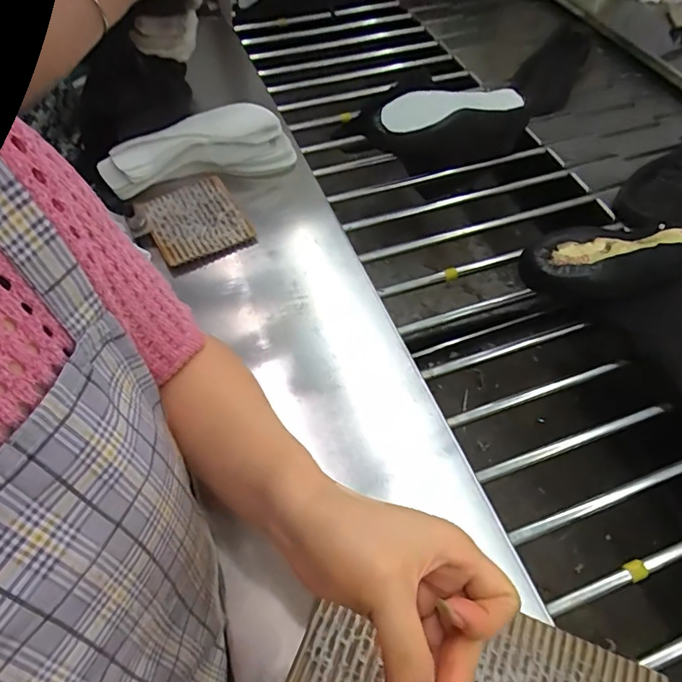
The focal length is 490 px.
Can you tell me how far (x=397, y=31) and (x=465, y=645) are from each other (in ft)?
3.578

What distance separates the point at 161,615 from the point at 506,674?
0.848 ft

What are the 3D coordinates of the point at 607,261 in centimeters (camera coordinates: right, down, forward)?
(28.7, -8.5, 52.8)

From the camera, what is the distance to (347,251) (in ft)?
1.958

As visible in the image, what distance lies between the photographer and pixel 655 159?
76.6cm

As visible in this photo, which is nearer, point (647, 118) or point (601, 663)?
point (601, 663)

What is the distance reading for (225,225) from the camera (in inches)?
24.04

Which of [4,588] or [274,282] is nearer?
[4,588]

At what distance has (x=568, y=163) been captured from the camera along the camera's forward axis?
0.782 meters

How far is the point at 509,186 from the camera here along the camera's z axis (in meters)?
0.751

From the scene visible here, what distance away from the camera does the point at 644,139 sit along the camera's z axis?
800 mm

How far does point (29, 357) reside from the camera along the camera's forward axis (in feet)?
0.700

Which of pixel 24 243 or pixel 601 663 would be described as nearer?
pixel 24 243

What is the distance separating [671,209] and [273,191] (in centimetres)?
57.7

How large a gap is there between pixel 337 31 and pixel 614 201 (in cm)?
67.1

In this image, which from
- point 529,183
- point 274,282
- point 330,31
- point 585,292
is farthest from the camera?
point 330,31

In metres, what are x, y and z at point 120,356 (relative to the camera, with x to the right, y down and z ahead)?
(-0.118, 0.008, 0.262)

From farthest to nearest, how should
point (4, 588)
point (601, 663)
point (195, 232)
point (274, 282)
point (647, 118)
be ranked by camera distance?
point (647, 118) > point (274, 282) > point (195, 232) > point (601, 663) > point (4, 588)

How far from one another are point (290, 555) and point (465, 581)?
0.305ft

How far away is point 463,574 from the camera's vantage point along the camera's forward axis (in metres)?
0.247

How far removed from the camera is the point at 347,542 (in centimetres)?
23.8

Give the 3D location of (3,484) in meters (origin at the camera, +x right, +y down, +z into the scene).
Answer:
(-0.136, 0.058, 0.197)

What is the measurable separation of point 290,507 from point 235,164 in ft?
1.718
